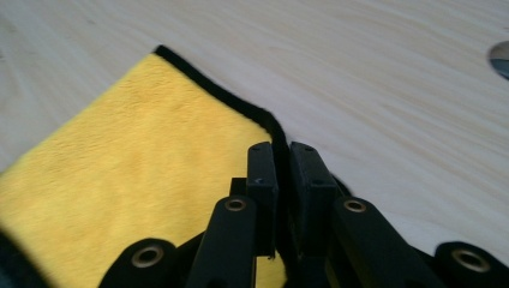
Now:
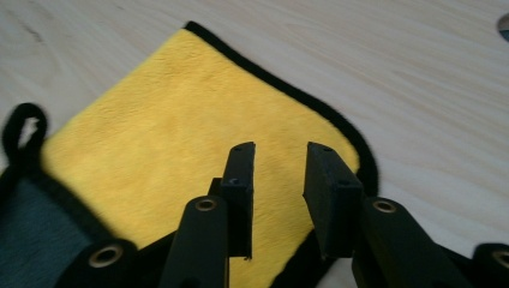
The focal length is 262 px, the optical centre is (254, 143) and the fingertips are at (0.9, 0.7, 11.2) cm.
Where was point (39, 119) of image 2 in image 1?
out of view
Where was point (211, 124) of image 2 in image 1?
[180, 162]
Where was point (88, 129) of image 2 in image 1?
[41, 167]
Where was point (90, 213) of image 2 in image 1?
[37, 272]
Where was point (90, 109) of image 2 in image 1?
[45, 145]
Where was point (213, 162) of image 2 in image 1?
[179, 210]
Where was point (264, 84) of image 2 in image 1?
[238, 115]
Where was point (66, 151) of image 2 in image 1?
[13, 195]
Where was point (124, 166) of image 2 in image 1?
[81, 212]
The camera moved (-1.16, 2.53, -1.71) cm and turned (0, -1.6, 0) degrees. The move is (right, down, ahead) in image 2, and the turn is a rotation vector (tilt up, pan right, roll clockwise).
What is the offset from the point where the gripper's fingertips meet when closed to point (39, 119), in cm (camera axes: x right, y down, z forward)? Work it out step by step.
Match in image 1: out of view, so can't triangulate
Depth: about 17.2 cm
Right of the camera: about -14.3 cm
Down from the camera: about -1.6 cm
Offset = (right, down, depth) - fingertips = (-14.3, -1.6, 17.2) - (0.9, 0.7, 11.2) = (-15.2, -2.3, 6.0) cm
Is that point where the fingertips would close? no
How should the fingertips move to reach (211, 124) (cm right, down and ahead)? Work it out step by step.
Match in image 1: (180, 162)
Lens distortion: small
Corrected for the turn = (180, 162) rotated by (0, 1.6, 0) degrees = (188, 162)
Parallax in y = 162 - 124 = 38 px
Pixels from centre = 162 - 143 = 19 px
Depth = (focal length * move down - pixels from centre * move ahead) / parallax = (262 * 2.53 - 19 * (-1.71)) / 38 = (662.86 - (-32.49)) / 38 = 695.35 / 38 = 18.3 cm
Right of the camera = (x - centre x) * depth / focal length = (211 - 254) * 18.3 / 262 = -3.0 cm
Down from the camera = (y - centre y) * depth / focal length = (124 - 143) * 18.3 / 262 = -1.3 cm
Offset = (right, down, depth) - fingertips = (-3.0, -1.3, 18.3) - (0.9, 0.7, 11.2) = (-3.9, -2.0, 7.1) cm
Is that point where the fingertips would close? no
